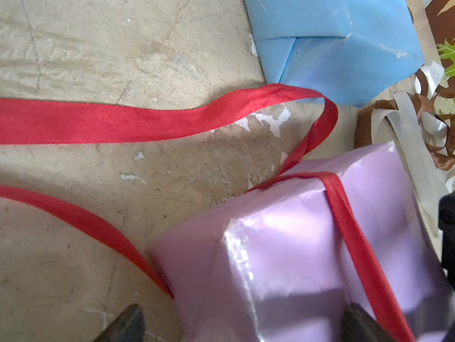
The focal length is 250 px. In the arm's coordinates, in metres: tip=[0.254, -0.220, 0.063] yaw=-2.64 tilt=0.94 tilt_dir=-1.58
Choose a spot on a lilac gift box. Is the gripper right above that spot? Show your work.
Lilac gift box: at (296, 266)
Where the gripper would land: (246, 319)
Offset right in the image ≈ 0.009 m
Offset up in the image ≈ 0.018 m
Image right, in the arm's axes = (cos(yaw), sin(yaw)) = (cos(-2.64), sin(-2.64)) = (-0.877, -0.481)
Image up, in the arm's axes = (-sin(yaw), cos(yaw)) = (0.481, -0.877)
Move = offset right · image right + offset up · image up = 0.009 · (-0.877, -0.481) + 0.018 · (0.481, -0.877) = (0.001, -0.020) m
Goal = tip + move = (0.254, -0.220) + (0.001, -0.020) = (0.255, -0.240) m
Distance to move = √(0.001² + (-0.020)²) = 0.02002 m
Lined up (within 0.02 m)? 0.02002 ≥ 0.02, so no
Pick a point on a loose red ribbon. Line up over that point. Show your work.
Loose red ribbon: at (85, 120)
Where the gripper would land: (246, 319)
Offset right in the image ≈ -0.065 m
Offset up in the image ≈ 0.083 m
Image right, in the arm's axes = (cos(yaw), sin(yaw)) = (cos(-2.64), sin(-2.64)) = (-0.877, -0.481)
Image up, in the arm's axes = (-sin(yaw), cos(yaw)) = (0.481, -0.877)
Move = offset right · image right + offset up · image up = -0.065 · (-0.877, -0.481) + 0.083 · (0.481, -0.877) = (0.097, -0.042) m
Goal = tip + move = (0.254, -0.220) + (0.097, -0.042) = (0.351, -0.262) m
Distance to move = √(0.097² + (-0.042)²) = 0.106 m
Lined up before the move (within 0.02 m)? 0.106 ≥ 0.02, so no
